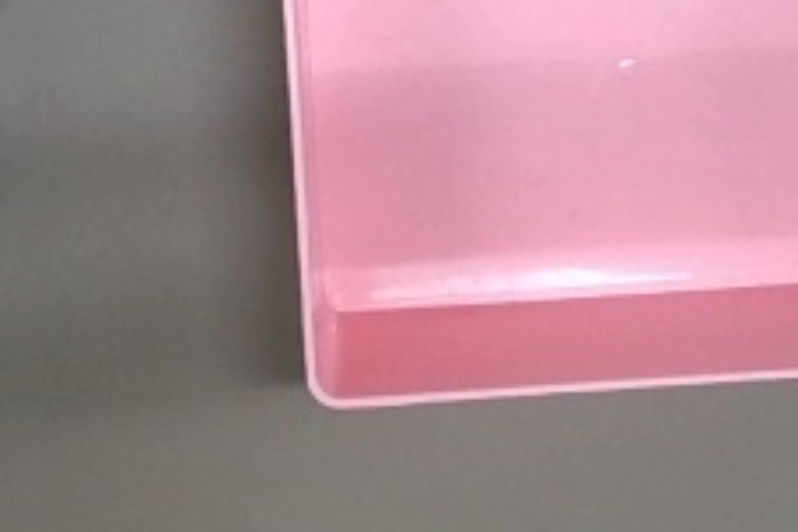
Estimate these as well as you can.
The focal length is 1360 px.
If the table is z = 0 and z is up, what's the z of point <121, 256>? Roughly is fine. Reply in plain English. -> Its height is 0 inches.
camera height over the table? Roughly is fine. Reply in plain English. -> It's 25 inches up.
